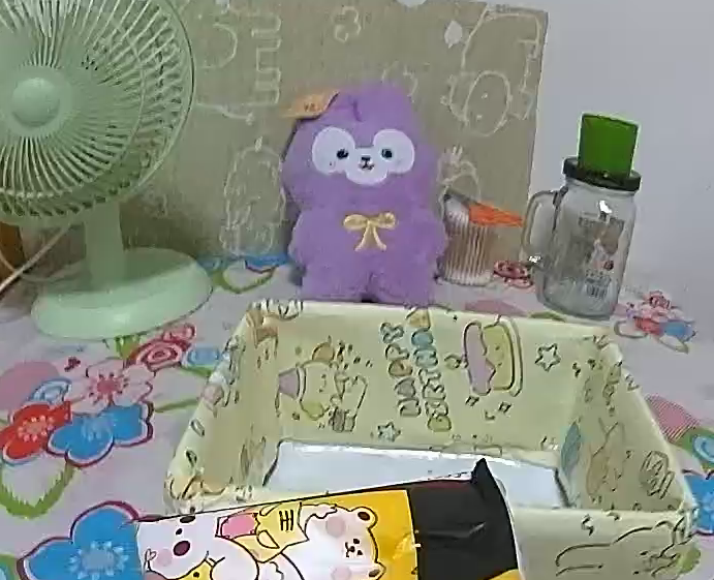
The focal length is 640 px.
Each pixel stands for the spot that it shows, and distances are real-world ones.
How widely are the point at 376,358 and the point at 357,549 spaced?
0.234 meters

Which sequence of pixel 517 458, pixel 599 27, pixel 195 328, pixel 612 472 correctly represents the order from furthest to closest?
pixel 599 27 > pixel 195 328 > pixel 517 458 > pixel 612 472

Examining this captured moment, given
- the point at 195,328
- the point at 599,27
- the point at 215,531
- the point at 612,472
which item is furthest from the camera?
the point at 599,27

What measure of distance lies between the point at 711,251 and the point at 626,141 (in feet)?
0.943

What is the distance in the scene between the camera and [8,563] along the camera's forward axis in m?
0.275

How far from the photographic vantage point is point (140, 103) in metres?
0.416

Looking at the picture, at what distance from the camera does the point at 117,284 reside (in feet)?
1.800

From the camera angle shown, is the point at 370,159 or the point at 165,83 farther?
the point at 370,159

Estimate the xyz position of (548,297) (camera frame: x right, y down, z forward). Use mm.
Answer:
(181, 2, 589)

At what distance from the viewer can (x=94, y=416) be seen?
1.320 feet

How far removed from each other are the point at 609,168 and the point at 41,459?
50.0 cm

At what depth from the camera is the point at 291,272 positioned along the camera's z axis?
24.89 inches

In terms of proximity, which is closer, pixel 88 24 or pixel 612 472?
pixel 612 472

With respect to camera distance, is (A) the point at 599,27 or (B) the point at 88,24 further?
(A) the point at 599,27

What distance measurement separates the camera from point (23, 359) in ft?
1.556

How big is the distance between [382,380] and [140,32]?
28.6 cm

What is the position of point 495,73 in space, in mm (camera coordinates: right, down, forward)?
(140, -229, 623)

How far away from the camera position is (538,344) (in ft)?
1.082

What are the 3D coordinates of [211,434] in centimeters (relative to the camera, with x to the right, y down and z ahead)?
(-5.7, 5.6, 24.1)

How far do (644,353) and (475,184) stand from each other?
0.833 feet

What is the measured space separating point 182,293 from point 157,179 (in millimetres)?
166

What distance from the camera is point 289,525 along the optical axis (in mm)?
108

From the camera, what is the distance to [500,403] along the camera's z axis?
0.341m
